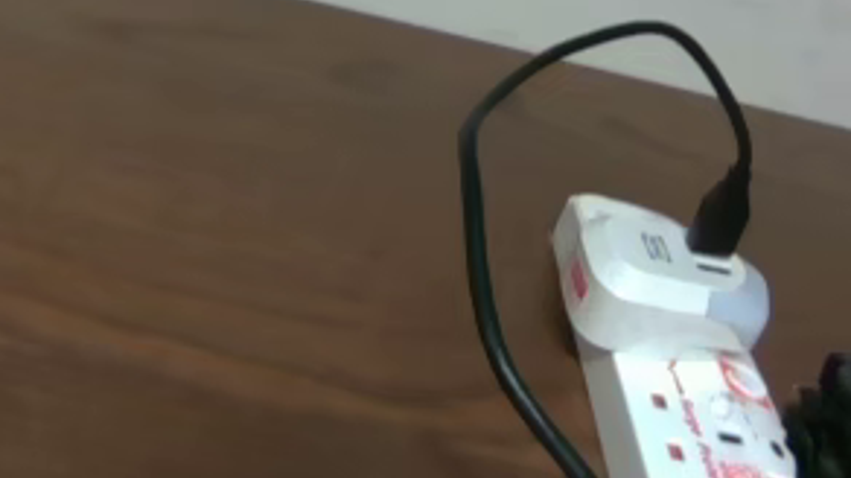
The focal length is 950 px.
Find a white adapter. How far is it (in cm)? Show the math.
Pixel: (668, 307)
Edge pixels: (601, 445), (774, 404)
Size in the image = √((774 - 601)² + (445 - 404)²) = 178 px
Real size ≈ 6.5 cm
Distance from the camera = focal length · real size / size in the image = 950 · 6.5 / 178 = 34.7 cm
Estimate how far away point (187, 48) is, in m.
0.529
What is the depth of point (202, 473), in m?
0.293
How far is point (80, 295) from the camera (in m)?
0.348
